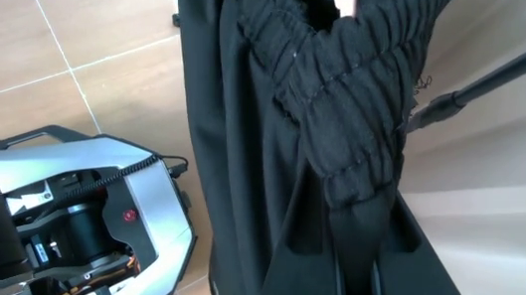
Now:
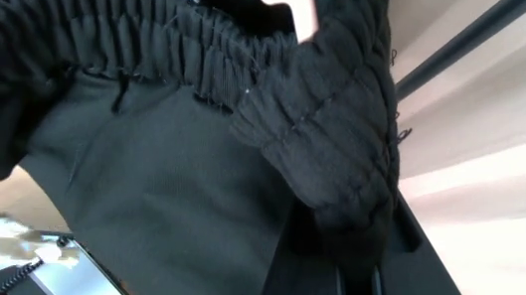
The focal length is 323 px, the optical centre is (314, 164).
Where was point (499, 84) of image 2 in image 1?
out of view
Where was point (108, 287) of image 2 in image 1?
[179, 209]
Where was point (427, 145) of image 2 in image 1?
[508, 161]
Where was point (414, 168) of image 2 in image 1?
[487, 183]
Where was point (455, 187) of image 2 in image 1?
out of view
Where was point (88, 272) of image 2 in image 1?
[166, 192]
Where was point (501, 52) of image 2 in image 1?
out of view
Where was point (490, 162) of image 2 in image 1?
out of view
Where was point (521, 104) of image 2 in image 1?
out of view
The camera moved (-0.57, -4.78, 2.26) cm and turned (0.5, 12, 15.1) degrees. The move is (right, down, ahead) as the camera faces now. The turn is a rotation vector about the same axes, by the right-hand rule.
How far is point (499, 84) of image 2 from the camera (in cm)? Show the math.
Same point in image 1: out of view, so can't triangulate
Depth by eye ≈ 51.4 cm
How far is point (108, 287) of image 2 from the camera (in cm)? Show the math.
Same point in image 1: (179, 209)
Lens distortion: small
Without the rotation = (179, 209) rotated by (-0.5, -12, -15.1) degrees = (111, 264)
Parallax in y = 264 − 287 = -23 px
Pixels from centre = 264 − 164 = 100 px
Depth = (focal length × move down − pixels from centre × move ahead) ÷ parallax = (323 × (-4.78) − 100 × 2.26) ÷ (-23) = (-1543.94 − 226) ÷ (-23) = -1769.94 ÷ (-23) = 77.0 cm
